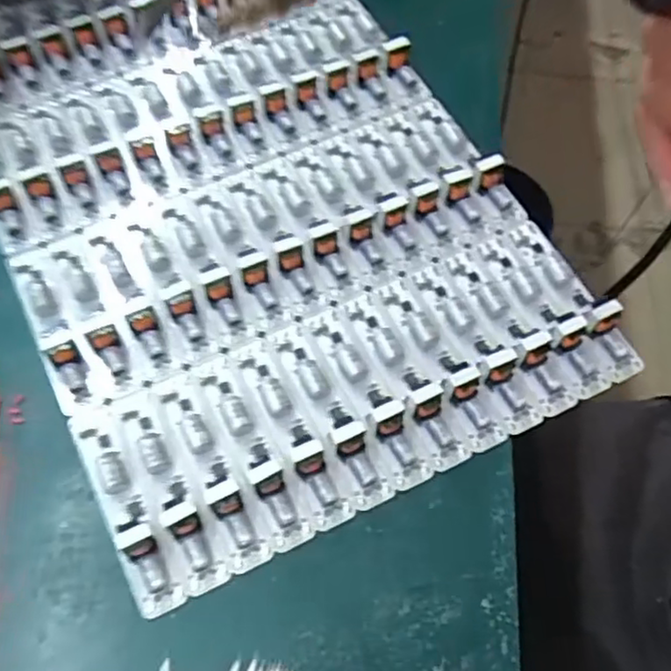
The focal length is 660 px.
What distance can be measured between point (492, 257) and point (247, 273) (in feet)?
0.316

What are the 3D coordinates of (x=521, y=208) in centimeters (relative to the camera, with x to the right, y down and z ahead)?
(7.5, -5.1, 27.6)

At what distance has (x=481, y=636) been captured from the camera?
0.198 meters

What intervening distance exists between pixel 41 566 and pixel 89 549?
0.62 inches

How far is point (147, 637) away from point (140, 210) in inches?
6.56

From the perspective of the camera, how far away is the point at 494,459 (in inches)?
8.92

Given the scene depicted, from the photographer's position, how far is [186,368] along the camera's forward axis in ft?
0.787

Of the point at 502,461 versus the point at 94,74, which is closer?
the point at 502,461

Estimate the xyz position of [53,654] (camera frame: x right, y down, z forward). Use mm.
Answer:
(-86, 98, 192)

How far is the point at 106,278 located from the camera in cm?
25.6

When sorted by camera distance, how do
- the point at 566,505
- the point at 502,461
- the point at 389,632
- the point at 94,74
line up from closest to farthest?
the point at 389,632 < the point at 502,461 < the point at 94,74 < the point at 566,505

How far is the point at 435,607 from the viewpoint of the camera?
20.2cm

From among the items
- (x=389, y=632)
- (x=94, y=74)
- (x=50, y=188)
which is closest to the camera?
(x=389, y=632)

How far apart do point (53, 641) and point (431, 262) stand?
189mm

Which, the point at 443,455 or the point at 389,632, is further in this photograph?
the point at 443,455

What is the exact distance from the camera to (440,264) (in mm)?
265

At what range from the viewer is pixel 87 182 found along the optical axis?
0.277 meters

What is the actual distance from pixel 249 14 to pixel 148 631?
0.286 metres

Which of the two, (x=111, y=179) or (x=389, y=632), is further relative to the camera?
(x=111, y=179)

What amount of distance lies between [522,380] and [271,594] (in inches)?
4.55

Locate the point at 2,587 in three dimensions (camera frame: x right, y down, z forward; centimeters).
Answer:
(-10.6, 8.0, 20.2)

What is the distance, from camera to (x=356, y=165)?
0.919 feet

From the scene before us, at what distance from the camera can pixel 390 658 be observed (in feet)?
0.637
